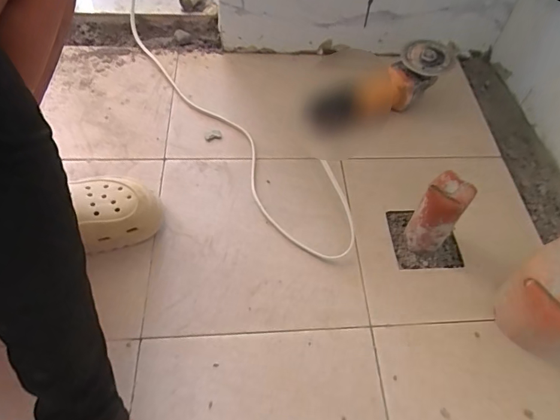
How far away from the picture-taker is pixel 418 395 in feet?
1.52

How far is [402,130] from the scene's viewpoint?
69.8cm

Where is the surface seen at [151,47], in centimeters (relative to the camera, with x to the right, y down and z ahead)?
(-25.7, -32.4, 80.4)

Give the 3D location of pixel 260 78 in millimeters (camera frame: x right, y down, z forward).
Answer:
(-38, -265, 803)

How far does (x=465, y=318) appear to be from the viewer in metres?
0.52

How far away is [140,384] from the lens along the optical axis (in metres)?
0.46

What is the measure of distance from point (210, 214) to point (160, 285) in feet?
0.43

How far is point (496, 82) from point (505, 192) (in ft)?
0.94

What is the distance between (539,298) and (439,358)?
0.462 ft

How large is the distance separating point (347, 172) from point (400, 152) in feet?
0.34

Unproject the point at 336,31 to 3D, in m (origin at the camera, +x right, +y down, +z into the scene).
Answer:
(0.111, -0.351, 0.778)

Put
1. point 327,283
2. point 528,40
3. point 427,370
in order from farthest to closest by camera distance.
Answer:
1. point 528,40
2. point 327,283
3. point 427,370

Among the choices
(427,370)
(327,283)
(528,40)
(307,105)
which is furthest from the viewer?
(528,40)

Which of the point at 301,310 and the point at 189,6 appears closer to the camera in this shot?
the point at 301,310

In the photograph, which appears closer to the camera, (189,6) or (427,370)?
(427,370)

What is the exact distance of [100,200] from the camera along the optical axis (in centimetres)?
54.2

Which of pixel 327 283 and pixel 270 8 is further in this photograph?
pixel 270 8

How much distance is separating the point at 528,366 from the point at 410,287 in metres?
0.18

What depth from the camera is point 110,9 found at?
32.92 inches

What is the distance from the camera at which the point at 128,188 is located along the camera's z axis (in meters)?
0.56

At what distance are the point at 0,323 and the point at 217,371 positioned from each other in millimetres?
242

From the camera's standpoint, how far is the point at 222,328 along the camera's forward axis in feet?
1.66

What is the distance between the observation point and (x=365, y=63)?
0.86 metres
